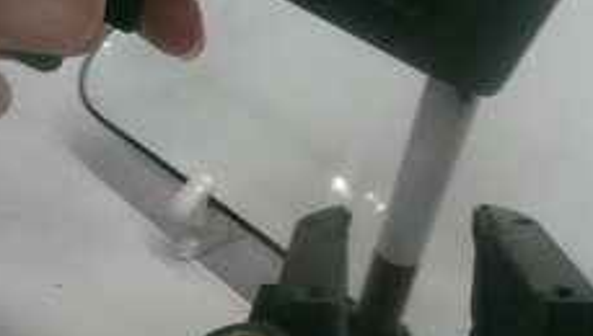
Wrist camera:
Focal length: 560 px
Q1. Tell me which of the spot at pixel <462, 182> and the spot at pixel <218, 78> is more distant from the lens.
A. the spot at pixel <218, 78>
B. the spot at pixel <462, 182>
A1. A.

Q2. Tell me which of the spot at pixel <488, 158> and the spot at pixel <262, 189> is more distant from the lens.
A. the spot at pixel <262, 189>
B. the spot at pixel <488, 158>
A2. A.

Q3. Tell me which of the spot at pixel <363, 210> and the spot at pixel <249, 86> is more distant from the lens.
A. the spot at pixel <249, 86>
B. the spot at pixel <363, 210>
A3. A.

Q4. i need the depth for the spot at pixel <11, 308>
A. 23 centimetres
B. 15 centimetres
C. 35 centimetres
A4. A.

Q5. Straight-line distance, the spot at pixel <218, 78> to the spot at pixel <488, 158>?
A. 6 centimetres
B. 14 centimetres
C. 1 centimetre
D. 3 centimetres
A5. B.

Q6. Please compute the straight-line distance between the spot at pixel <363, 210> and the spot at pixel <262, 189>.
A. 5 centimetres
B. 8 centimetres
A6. A.

